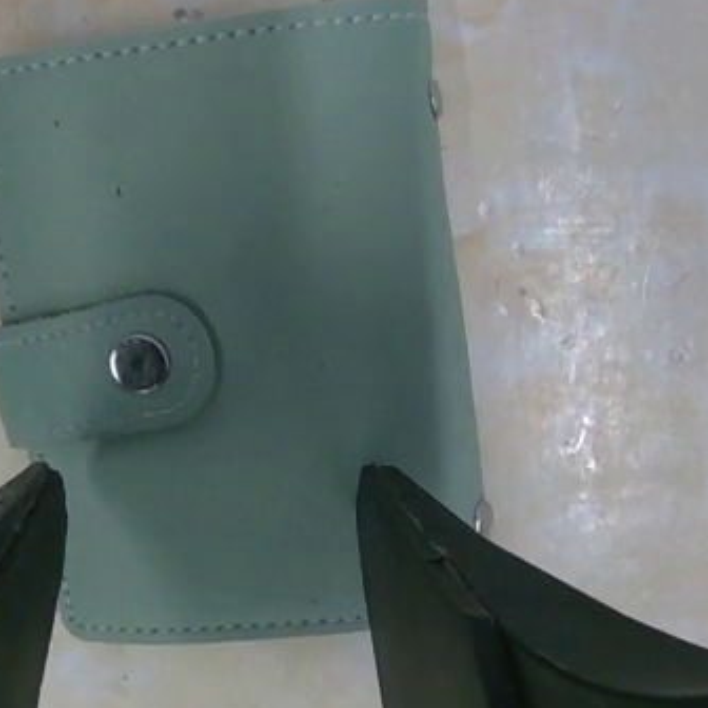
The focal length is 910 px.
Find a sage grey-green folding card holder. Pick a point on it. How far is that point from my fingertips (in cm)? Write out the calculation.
Where the fingertips would meet: at (214, 482), depth ≈ 14.9 cm
Sage grey-green folding card holder: at (228, 344), depth ≈ 15.2 cm
Ahead = object depth − fingertip depth = 15.2 − 14.9 = 0.3 cm
Right of the fingertips ≈ 0.2 cm
Down from the fingertips ≈ -2.2 cm
Total distance = √(ahead² + right² + down²) = √(0.3² + 0.2² + (-2.2)²) = 2.2 cm
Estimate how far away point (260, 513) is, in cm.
15.9
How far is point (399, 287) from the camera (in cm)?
14.9
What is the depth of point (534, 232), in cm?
15.7
